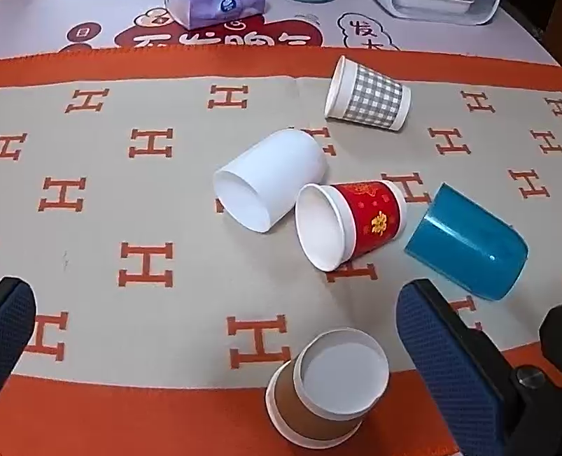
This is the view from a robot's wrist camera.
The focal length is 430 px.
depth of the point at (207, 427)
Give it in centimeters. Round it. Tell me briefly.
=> 28 centimeters.
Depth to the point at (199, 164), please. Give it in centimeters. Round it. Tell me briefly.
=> It's about 42 centimeters away.
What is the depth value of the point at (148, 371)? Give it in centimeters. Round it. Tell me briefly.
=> About 30 centimeters.
